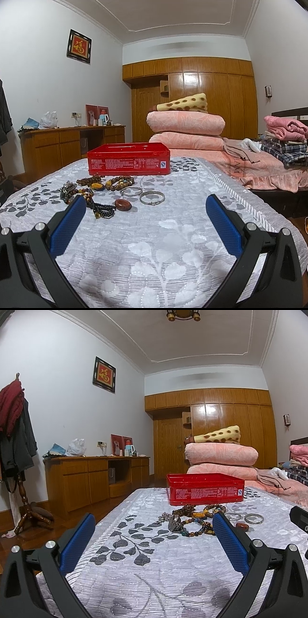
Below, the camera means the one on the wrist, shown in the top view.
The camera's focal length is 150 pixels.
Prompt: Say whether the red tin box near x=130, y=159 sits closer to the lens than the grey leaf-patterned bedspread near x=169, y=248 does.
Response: No.

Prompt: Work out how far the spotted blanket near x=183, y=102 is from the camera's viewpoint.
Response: 1146 mm.

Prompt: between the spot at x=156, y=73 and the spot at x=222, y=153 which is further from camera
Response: The spot at x=156, y=73.

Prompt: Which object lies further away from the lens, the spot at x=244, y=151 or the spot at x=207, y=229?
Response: The spot at x=244, y=151.

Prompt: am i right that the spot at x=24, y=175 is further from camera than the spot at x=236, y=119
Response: No.

